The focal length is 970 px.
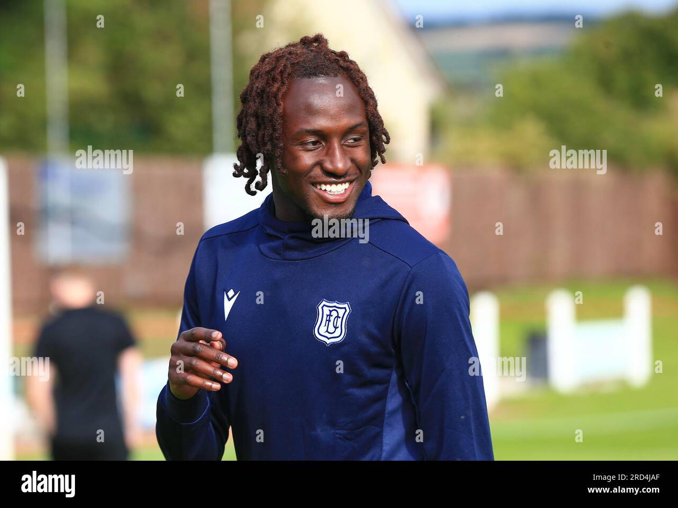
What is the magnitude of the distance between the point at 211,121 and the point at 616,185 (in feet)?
40.1

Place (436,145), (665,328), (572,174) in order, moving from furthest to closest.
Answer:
(436,145), (572,174), (665,328)

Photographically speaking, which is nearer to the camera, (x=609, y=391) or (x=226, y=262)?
(x=226, y=262)

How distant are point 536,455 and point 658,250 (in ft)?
71.4

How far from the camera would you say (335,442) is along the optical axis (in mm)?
2363

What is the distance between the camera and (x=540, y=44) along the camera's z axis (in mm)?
56453

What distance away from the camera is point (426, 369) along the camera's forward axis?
7.55 feet

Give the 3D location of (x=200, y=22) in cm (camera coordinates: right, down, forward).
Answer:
(-446, -743, 3115)

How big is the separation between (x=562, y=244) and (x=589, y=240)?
3.17 ft

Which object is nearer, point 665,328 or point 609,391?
point 609,391

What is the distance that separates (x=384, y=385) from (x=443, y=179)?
63.2 ft

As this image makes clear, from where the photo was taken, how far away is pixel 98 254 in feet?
73.7

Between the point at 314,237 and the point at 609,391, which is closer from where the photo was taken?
the point at 314,237

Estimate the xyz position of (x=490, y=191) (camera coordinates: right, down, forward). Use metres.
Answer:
(4.20, -1.75, 26.88)

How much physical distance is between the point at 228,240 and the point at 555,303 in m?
11.4

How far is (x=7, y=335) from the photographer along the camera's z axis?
27.6ft

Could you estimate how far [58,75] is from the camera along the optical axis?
2696 centimetres

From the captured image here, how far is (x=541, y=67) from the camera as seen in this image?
33.7 m

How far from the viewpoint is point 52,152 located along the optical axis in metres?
26.4

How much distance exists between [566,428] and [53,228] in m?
13.5

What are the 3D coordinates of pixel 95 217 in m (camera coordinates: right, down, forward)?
(-5.43, -0.82, 21.63)

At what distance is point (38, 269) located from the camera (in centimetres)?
2209
